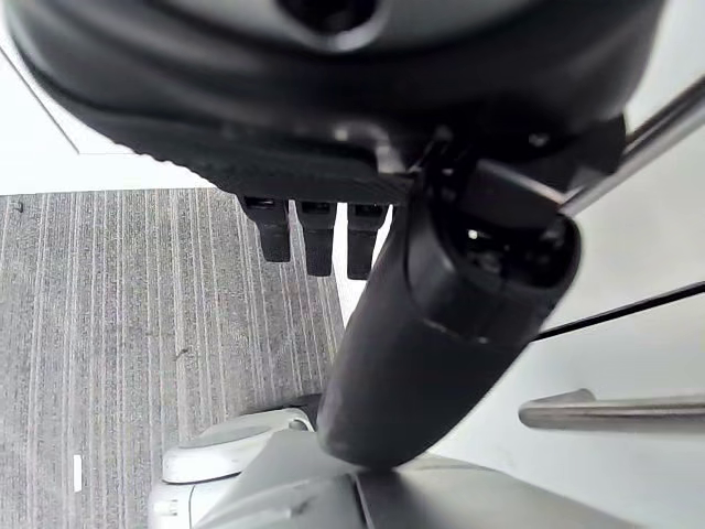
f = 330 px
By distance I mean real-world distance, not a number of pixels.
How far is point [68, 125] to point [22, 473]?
roughly 54.9 cm
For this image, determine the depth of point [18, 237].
roughly 64.4 cm
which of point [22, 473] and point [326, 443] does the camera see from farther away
point [22, 473]
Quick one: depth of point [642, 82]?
roughly 10.7 cm
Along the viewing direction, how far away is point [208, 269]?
roughly 69.6 cm
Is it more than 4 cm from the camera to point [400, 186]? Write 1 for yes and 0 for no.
1
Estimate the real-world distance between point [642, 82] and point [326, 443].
roughly 15.2 cm
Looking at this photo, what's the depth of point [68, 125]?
roughly 50.3 cm
